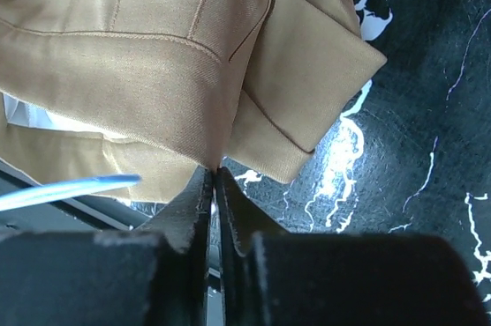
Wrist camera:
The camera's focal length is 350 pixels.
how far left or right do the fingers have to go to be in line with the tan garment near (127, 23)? left 1.4 inches
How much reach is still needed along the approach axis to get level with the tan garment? 1.7 inches
